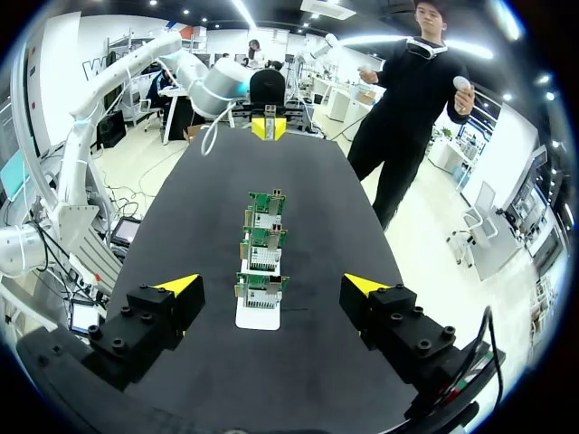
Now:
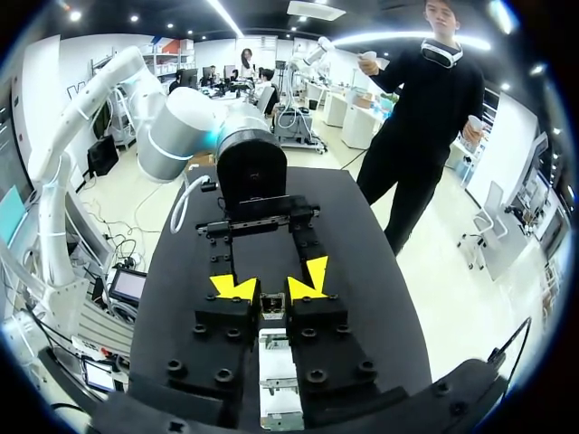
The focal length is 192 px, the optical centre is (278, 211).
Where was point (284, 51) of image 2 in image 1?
[295, 45]
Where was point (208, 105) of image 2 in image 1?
[232, 66]
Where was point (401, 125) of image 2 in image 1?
[386, 107]
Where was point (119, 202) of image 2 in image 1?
[125, 171]
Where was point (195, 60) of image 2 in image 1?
[207, 46]
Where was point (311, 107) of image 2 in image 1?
[316, 101]
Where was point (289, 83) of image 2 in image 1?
[296, 75]
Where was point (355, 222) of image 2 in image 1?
[337, 173]
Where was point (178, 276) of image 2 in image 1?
[185, 192]
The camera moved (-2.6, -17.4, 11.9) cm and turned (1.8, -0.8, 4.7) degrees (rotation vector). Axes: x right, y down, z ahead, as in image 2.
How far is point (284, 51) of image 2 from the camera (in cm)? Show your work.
Match in image 1: (295, 45)
Lens distortion: too large to triangulate
Depth ≈ 395.1 cm
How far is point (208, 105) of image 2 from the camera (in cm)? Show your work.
Match in image 1: (232, 66)
Lens distortion: too large to triangulate
Depth ≈ 27.9 cm
